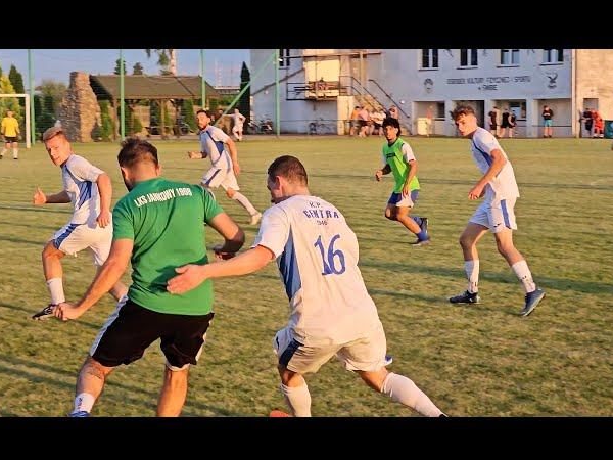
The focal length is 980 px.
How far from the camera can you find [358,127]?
59.0 m

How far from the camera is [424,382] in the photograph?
23.2 ft

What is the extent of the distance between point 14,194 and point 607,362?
680 inches

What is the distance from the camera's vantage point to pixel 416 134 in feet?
198

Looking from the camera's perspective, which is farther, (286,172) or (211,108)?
(211,108)

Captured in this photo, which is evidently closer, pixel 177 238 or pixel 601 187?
pixel 177 238

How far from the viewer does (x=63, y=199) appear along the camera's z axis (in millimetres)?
9379

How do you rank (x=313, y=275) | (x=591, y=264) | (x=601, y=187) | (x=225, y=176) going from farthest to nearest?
(x=601, y=187) → (x=225, y=176) → (x=591, y=264) → (x=313, y=275)

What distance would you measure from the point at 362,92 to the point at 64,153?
56046mm

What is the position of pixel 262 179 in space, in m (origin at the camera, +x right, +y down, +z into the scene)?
(-1.18, -1.35, 26.25)

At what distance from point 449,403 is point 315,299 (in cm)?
171

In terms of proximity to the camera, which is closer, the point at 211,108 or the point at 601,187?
the point at 601,187

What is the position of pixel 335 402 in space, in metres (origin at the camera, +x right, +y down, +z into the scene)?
(0.19, 1.15, 6.59)

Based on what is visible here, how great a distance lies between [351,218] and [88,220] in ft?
28.8

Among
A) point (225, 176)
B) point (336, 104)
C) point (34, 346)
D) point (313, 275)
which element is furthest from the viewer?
point (336, 104)

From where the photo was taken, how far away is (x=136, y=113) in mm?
50938

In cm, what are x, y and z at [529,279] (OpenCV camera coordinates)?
(212, 47, 938)

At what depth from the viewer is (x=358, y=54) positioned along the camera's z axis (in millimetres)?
61854

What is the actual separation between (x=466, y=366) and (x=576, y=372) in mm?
810

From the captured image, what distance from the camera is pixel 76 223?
907cm

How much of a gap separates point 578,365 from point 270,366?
2.35 m

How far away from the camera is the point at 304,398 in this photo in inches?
226

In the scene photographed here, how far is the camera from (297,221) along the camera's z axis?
5.34 m
